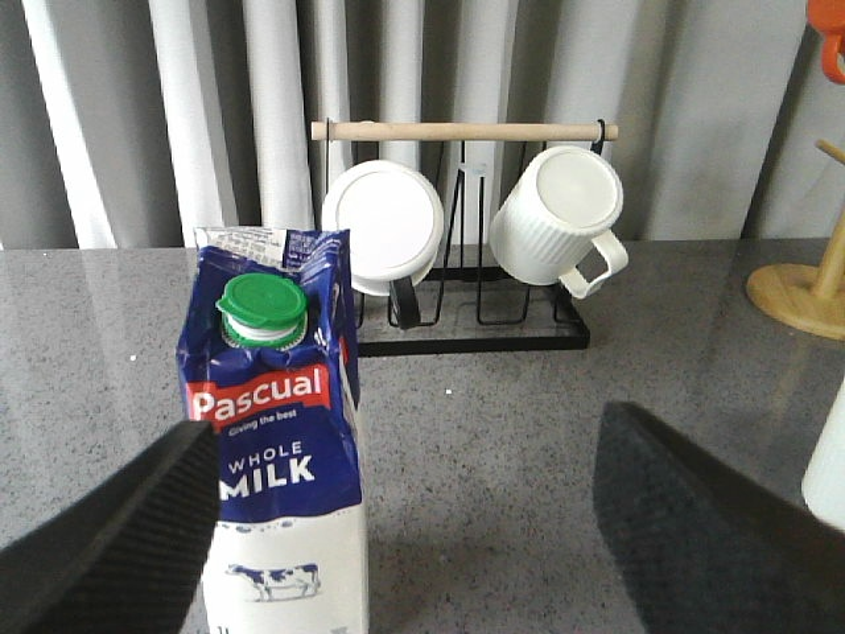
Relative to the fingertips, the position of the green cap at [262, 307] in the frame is higher.
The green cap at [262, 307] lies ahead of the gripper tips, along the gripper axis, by 12 cm.
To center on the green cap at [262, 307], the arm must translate left.
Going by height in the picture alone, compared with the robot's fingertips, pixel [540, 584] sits lower.
